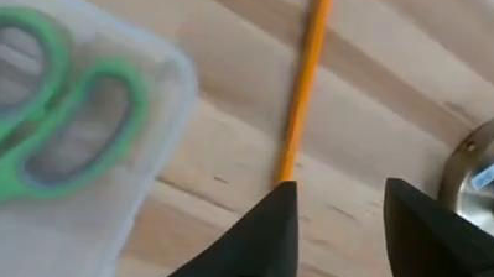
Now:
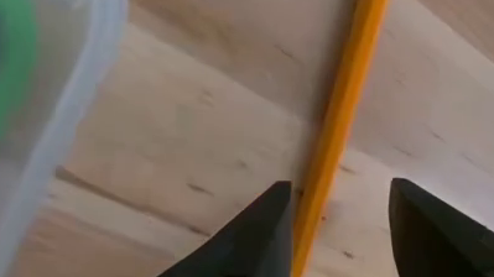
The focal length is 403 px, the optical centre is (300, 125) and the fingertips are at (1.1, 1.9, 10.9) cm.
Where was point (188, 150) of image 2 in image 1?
[214, 157]
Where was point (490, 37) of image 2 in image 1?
[376, 89]
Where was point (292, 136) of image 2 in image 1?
[269, 148]
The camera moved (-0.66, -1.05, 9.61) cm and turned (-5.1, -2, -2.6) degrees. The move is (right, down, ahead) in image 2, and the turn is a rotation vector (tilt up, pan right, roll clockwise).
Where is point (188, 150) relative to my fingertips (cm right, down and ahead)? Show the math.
Same point in image 1: (214, 157)
Lens distortion: small
Without the rotation = (214, 157) rotated by (5.1, 2, 2.6) degrees = (228, 117)
Parallax in x = 228 - 188 = 40 px
Pixels from centre = 228 - 300 = -72 px
Depth = (focal length · move right - pixels from centre · move ahead) / parallax = (403 · (-0.66) - (-72) · 9.61) / 40 = (-265.98 - (-691.92)) / 40 = 425.94 / 40 = 10.6 cm
Right of the camera = (x - centre x) · depth / focal length = (188 - 300) · 10.6 / 403 = -2.9 cm
Down from the camera = (y - centre y) · depth / focal length = (150 - 125) · 10.6 / 403 = 0.7 cm
Offset = (right, down, depth) - fingertips = (-2.9, 0.7, 10.6) - (1.1, 1.9, 10.9) = (-4.0, -1.2, -0.3) cm
Would the fingertips close on that exact spot? maybe
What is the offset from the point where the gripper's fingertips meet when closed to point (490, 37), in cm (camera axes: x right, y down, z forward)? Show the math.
Same point in image 1: (376, 89)
Lens distortion: small
Without the rotation = (376, 89) rotated by (5.1, 2, 2.6) degrees = (394, 56)
Parallax in x = 394 - 490 = -96 px
Pixels from centre = 394 - 300 = 94 px
Depth = (focal length · move right - pixels from centre · move ahead) / parallax = (403 · (-0.66) - 94 · 9.61) / (-96) = (-265.98 - 903.34) / (-96) = -1169.32 / (-96) = 12.2 cm
Right of the camera = (x - centre x) · depth / focal length = (490 - 300) · 12.2 / 403 = 5.8 cm
Down from the camera = (y - centre y) · depth / focal length = (37 - 125) · 12.2 / 403 = -2.7 cm
Offset = (right, down, depth) - fingertips = (5.8, -2.7, 12.2) - (1.1, 1.9, 10.9) = (4.7, -4.6, 1.3) cm
Would the fingertips close on that exact spot? no
